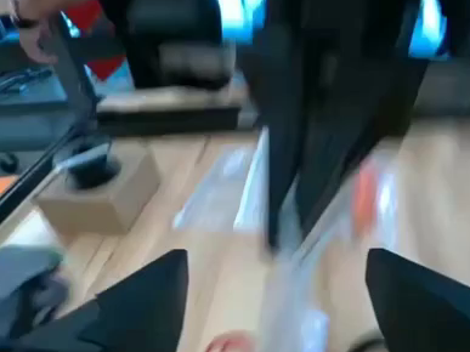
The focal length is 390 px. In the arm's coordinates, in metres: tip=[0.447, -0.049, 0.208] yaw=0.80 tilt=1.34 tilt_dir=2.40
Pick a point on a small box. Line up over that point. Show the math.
Small box: at (98, 210)
Going straight down, the gripper lands: below the picture
Error right in the picture ≈ -0.194 m
Error up in the picture ≈ 0.272 m
Picture right, in the arm's axes = (cos(yaw), sin(yaw)) = (cos(0.80), sin(0.80)) = (0.697, 0.717)
Picture up, in the arm's axes = (-sin(yaw), cos(yaw)) = (-0.717, 0.697)
Move = error right × picture right + error up × picture up = -0.194 × (0.697, 0.717) + 0.272 × (-0.717, 0.697) = (-0.330, 0.050) m
Target = tip + move = (0.447, -0.049) + (-0.330, 0.050) = (0.117, 0.001) m
Length of the move = √((-0.330)² + 0.050²) = 0.334 m
Lined up before moving (within 0.02 m)? 0.334 ≥ 0.02, so no
